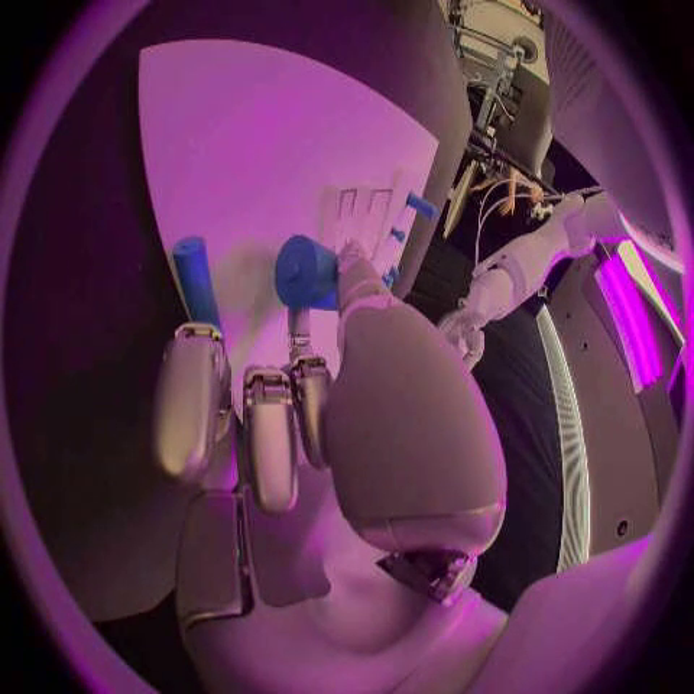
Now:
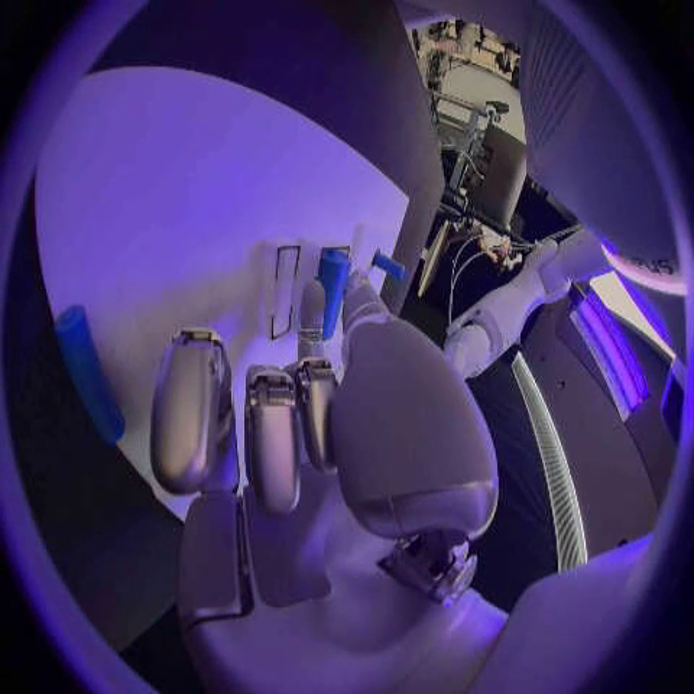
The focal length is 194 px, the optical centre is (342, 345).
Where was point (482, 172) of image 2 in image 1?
[511, 113]
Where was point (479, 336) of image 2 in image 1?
[503, 280]
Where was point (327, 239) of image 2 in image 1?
[372, 183]
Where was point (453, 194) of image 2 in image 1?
[481, 134]
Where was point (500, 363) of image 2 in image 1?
[525, 313]
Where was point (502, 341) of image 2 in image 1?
[526, 289]
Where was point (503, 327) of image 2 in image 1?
[528, 275]
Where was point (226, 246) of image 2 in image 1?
[300, 191]
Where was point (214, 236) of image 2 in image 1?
[292, 183]
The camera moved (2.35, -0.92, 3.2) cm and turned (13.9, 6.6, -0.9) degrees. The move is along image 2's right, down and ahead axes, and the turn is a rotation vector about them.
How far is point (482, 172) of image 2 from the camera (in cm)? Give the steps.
In image 1: (511, 113)
Lens distortion: too large to triangulate
Depth ≈ 94.1 cm
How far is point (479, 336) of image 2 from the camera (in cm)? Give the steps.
In image 1: (503, 280)
Lens distortion: too large to triangulate
Depth ≈ 34.0 cm
